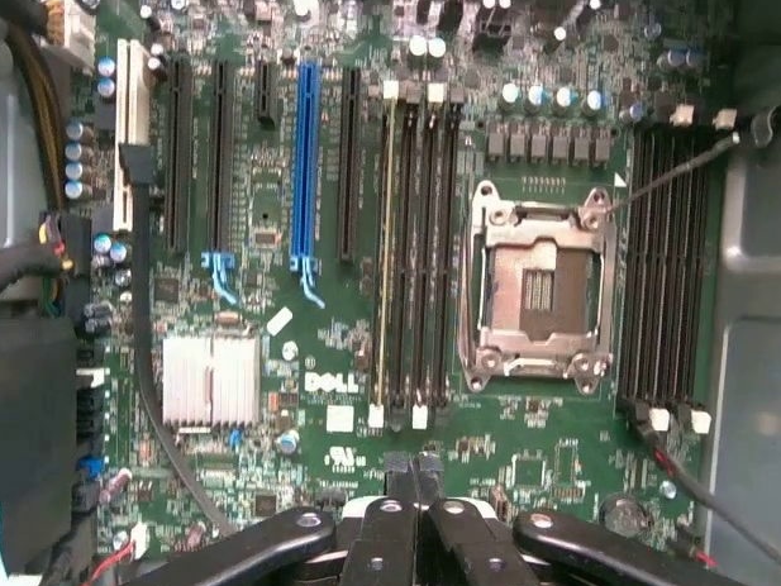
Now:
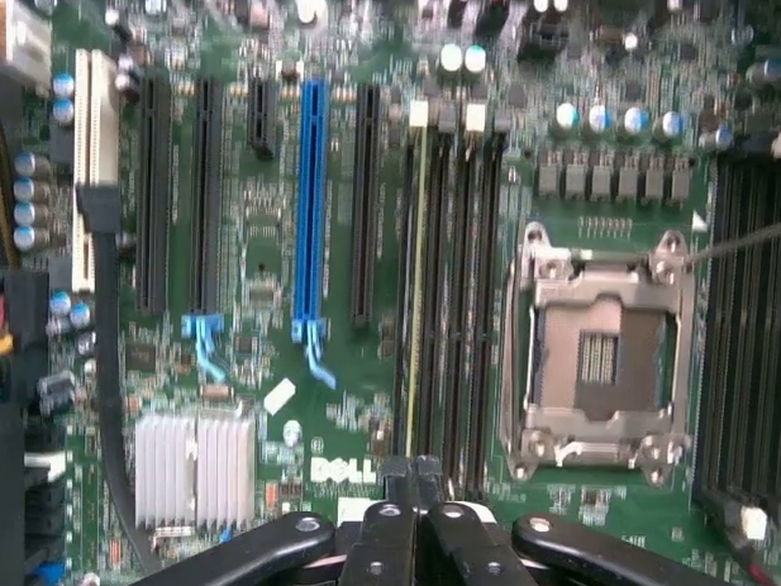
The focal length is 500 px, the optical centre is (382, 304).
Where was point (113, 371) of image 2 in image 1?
[145, 297]
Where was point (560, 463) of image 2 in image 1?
[507, 374]
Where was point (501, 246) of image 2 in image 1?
[459, 199]
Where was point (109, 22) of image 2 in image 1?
[143, 15]
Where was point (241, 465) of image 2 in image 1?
[248, 377]
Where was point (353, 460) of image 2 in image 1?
[340, 374]
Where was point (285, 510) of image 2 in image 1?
[284, 415]
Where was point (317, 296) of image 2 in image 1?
[310, 239]
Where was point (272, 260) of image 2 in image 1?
[274, 210]
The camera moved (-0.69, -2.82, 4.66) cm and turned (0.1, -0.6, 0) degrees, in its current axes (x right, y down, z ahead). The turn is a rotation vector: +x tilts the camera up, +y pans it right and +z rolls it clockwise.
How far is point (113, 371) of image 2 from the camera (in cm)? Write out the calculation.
Match in image 1: (145, 297)
Lens distortion: small
With the camera's turn undone = (145, 297) rotated by (-0.1, 0.6, 0) degrees = (151, 298)
Shift in y = 298 − 371 = -73 px
Pixels from centre = 298 − 304 = -6 px
Depth = (focal length × move down − pixels from centre × move ahead) ÷ shift = (500 × (-2.82) − (-6) × 4.66) ÷ (-73) = (-1410 − (-27.96)) ÷ (-73) = -1382.04 ÷ (-73) = 18.9 cm
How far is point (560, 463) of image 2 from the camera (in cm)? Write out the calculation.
Match in image 1: (507, 374)
Lens distortion: small
With the camera's turn undone = (507, 374) rotated by (-0.1, 0.6, 0) degrees = (513, 375)
Shift in y = 375 − 463 = -88 px
Pixels from centre = 375 − 304 = 71 px
Depth = (focal length × move down − pixels from centre × move ahead) ÷ shift = (500 × (-2.82) − 71 × 4.66) ÷ (-88) = (-1410 − 330.86) ÷ (-88) = -1740.86 ÷ (-88) = 19.8 cm
